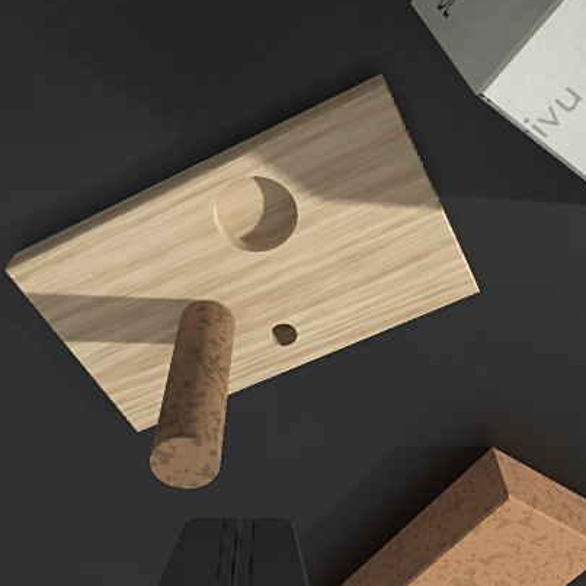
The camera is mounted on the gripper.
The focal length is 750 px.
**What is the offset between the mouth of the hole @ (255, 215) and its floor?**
about 0.006 m

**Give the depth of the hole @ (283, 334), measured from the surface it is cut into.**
about 0.009 m

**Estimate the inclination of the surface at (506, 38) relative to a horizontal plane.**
about 90°

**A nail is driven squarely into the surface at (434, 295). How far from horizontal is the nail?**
about 90°

